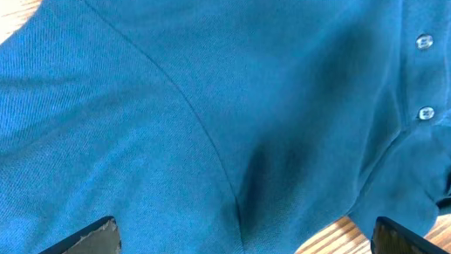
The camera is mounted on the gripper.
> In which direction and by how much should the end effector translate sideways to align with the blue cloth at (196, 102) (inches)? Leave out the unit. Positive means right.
-1.3
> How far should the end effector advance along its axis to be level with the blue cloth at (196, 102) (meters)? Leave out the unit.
0.107
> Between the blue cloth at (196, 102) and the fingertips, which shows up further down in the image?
the fingertips
